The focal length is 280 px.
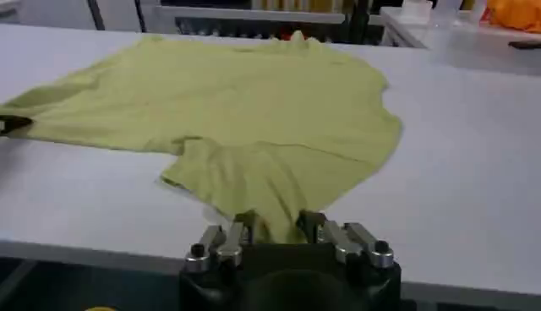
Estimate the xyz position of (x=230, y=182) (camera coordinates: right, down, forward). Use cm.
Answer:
(-4.2, 2.0, 26.9)

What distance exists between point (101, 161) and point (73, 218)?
79 mm

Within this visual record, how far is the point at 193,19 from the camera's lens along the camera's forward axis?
1.506m

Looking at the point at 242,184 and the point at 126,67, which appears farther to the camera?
the point at 126,67

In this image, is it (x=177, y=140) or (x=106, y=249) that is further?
(x=177, y=140)

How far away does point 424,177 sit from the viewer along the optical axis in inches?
11.39

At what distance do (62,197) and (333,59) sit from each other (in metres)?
0.495

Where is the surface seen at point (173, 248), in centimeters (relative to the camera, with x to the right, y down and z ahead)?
(-7.7, 6.8, 21.6)

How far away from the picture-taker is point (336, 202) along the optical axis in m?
0.259

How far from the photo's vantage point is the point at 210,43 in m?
0.630

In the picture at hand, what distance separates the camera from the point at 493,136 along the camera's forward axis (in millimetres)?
360

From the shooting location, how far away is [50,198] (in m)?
0.253

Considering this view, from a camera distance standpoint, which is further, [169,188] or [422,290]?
[169,188]

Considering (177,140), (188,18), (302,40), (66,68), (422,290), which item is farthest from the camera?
(188,18)

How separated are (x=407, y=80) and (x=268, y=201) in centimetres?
39.2

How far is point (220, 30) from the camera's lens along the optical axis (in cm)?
146.4

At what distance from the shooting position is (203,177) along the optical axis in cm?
27.5

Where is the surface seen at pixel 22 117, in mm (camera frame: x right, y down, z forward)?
(-310, -54, 341)

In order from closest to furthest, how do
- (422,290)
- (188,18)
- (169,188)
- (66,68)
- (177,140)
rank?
(422,290)
(169,188)
(177,140)
(66,68)
(188,18)

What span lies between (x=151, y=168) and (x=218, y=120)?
11.1cm

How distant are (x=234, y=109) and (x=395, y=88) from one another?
27.5 cm

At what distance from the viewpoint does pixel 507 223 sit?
0.799 ft

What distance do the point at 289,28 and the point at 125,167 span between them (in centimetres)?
136.0
